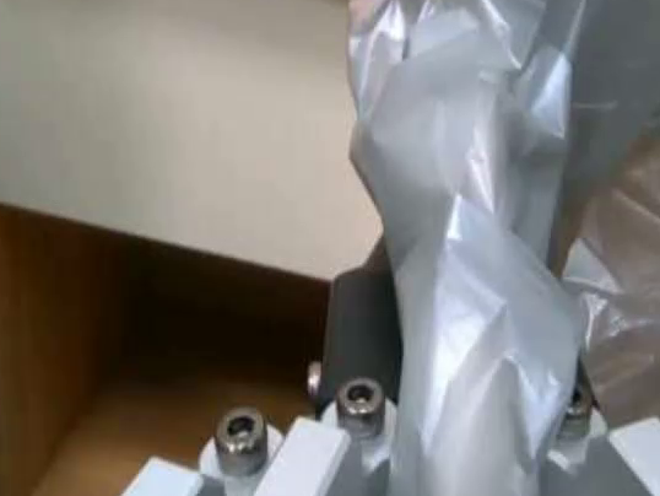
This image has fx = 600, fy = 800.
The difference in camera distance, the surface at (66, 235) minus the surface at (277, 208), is 0.121 m.
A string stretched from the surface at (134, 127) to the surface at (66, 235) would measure 0.167 m.
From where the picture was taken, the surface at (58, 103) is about 0.347 m away.
